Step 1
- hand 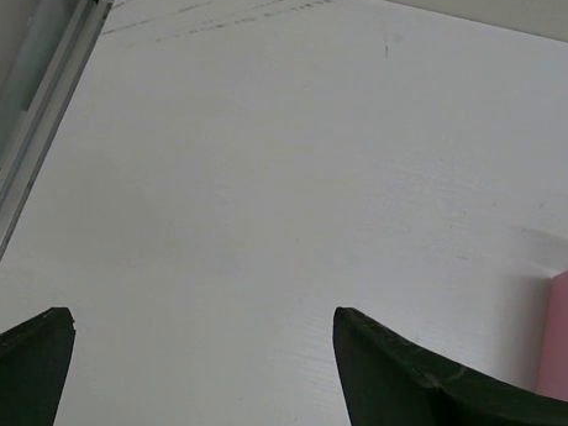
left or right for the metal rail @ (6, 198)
left
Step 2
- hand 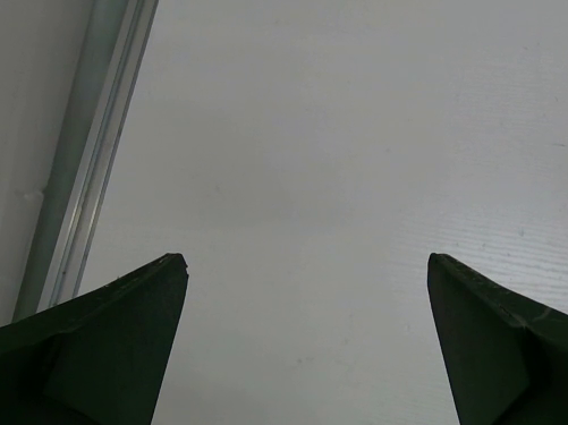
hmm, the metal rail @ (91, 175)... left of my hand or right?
left
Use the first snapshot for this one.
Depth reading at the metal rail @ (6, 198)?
467mm
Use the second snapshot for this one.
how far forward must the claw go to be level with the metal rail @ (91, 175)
228mm
